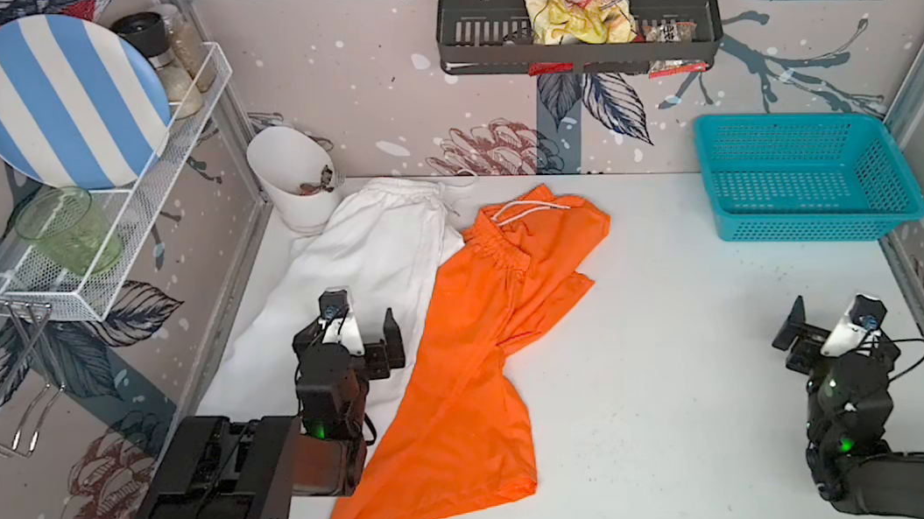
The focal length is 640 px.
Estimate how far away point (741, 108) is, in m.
1.20
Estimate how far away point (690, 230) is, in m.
1.16
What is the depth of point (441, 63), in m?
0.92
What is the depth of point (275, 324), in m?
0.97
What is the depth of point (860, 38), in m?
1.08
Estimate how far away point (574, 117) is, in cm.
120.5
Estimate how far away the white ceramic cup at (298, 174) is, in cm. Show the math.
Physical span: about 19.7 cm
Edges: (269, 124), (326, 225)
Apparent span = sqrt((326 - 269)^2 + (225 - 124)^2) = 116 px
Depth = focal length * physical span / apparent span = 640 * 19.7 / 116 = 108.7 cm
